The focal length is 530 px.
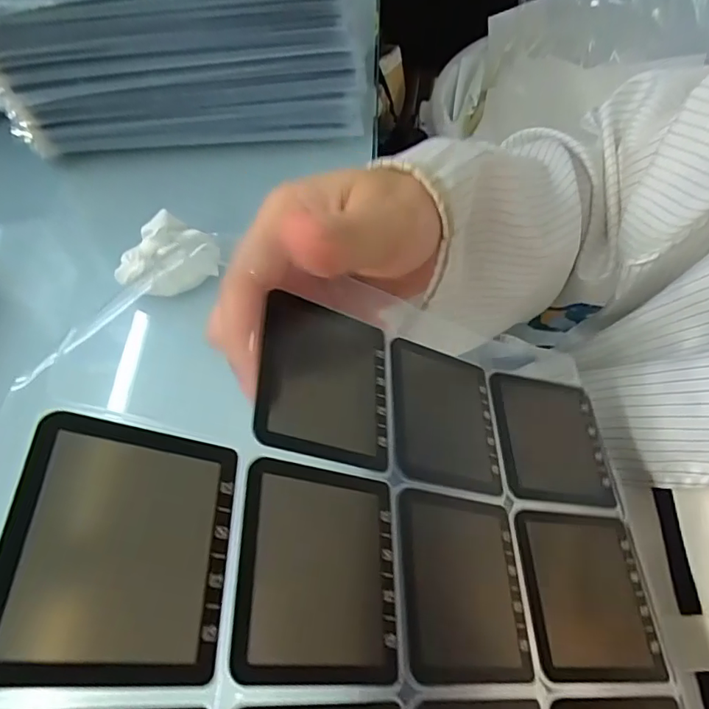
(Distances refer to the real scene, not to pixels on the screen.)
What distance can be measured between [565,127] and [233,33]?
695mm

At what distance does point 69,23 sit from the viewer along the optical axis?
0.36 metres

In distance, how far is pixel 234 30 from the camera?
0.37m

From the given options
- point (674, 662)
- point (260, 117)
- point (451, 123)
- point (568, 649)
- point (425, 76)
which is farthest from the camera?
point (425, 76)

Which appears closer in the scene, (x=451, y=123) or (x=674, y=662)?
(x=674, y=662)

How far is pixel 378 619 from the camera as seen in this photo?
14.9 cm

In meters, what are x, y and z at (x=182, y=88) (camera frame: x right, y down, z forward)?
(-0.133, -0.205, 0.402)

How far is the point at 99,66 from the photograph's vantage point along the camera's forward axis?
38.5 centimetres

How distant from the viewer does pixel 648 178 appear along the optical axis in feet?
0.91

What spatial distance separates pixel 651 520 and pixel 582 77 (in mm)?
815

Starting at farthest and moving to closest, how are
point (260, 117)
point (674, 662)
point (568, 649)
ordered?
point (260, 117), point (568, 649), point (674, 662)

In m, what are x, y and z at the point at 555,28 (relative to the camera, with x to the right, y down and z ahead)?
(0.331, -0.539, 0.877)

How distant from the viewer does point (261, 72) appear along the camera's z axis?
395 mm

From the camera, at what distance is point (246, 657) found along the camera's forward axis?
0.410 feet

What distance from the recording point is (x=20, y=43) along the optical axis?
1.205 feet

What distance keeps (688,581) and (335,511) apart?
0.587 ft

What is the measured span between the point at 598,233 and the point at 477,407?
187 mm

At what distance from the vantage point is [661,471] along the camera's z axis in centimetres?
25.1

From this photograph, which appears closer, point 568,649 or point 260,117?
point 568,649

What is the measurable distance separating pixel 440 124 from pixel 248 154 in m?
0.49

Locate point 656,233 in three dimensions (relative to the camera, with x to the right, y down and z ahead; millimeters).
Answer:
(157, -63, 279)

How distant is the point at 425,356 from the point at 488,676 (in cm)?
10.9

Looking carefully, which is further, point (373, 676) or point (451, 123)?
point (451, 123)
